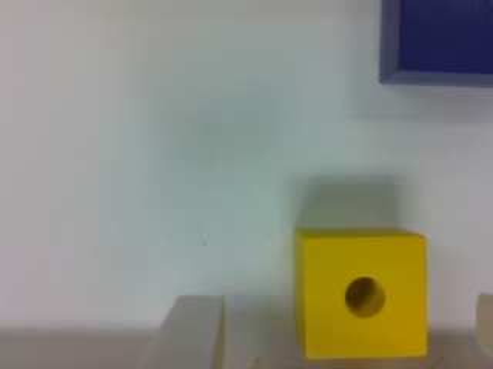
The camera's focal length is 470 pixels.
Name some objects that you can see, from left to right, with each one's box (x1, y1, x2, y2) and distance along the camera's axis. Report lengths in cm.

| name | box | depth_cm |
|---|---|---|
| yellow cube with hole | [294, 229, 427, 358] | 21.0 |
| blue block | [381, 0, 493, 86] | 19.5 |

